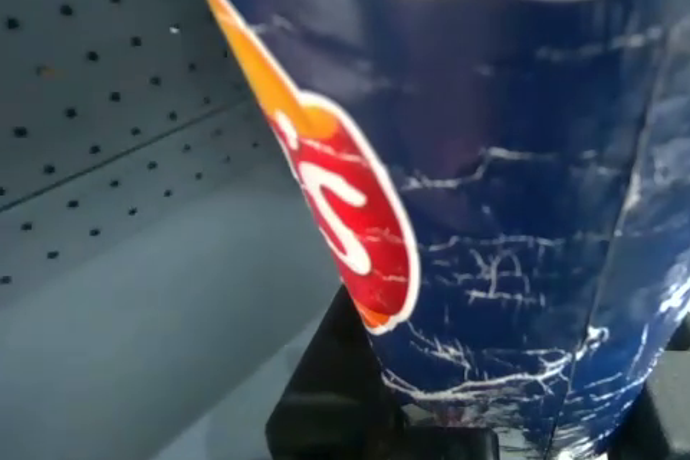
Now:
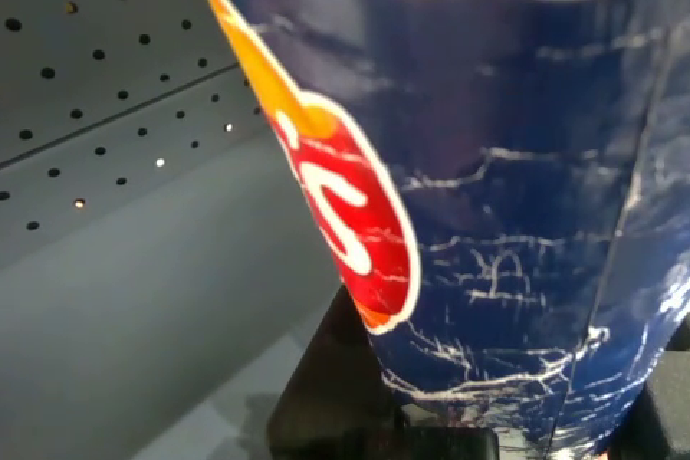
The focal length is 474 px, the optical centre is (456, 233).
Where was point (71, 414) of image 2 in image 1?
[73, 432]
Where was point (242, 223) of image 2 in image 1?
[238, 251]
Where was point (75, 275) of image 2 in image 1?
[79, 303]
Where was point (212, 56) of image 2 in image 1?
[211, 99]
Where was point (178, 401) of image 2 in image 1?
[176, 417]
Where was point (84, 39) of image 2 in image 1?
[95, 85]
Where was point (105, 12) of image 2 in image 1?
[115, 61]
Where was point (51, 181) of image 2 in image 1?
[59, 216]
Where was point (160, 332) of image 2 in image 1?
[159, 353]
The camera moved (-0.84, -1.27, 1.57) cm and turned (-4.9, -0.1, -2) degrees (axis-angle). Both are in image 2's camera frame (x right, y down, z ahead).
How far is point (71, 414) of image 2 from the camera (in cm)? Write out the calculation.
In image 1: (73, 432)
Lens distortion: small
Corrected for the turn = (73, 432) rotated by (4.9, 0.1, 2) degrees = (80, 373)
Shift in y = 373 - 414 = -41 px
Pixels from centre = 373 - 233 = 140 px
Depth = (focal length · move down - pixels from centre · move ahead) / shift = (474 · (-1.27) - 140 · 1.57) / (-41) = (-601.98 - 219.8) / (-41) = -821.78 / (-41) = 20.0 cm
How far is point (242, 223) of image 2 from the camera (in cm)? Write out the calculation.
In image 1: (238, 251)
Lens distortion: small
Corrected for the turn = (238, 251) rotated by (4.9, 0.1, 2) degrees = (239, 203)
Shift in y = 203 - 223 = -20 px
Pixels from centre = 203 - 233 = -30 px
Depth = (focal length · move down - pixels from centre · move ahead) / shift = (474 · (-1.27) - (-30) · 1.57) / (-20) = (-601.98 - (-47.1)) / (-20) = -554.88 / (-20) = 27.7 cm
